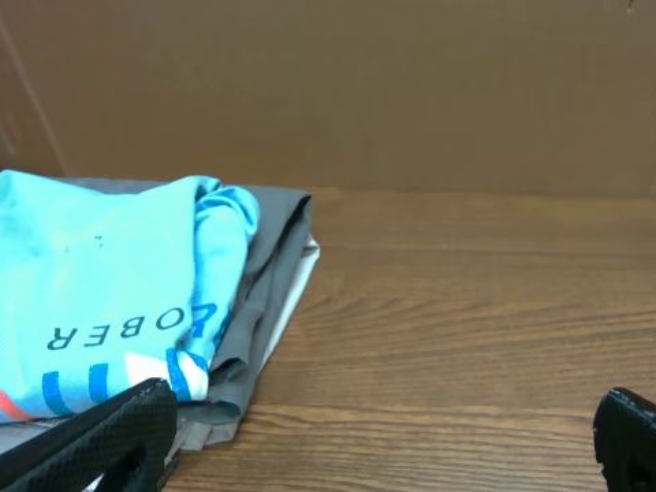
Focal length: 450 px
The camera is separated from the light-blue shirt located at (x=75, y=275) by 0.254 m.
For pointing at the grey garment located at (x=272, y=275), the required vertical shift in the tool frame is down.
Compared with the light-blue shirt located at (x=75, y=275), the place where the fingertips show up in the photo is lower.
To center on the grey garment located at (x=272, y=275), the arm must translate left.
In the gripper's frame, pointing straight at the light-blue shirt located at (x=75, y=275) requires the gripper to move down.
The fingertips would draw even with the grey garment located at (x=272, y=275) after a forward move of 0.236 m.
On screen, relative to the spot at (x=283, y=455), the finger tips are higher.
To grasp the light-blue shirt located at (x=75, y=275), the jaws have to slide left.
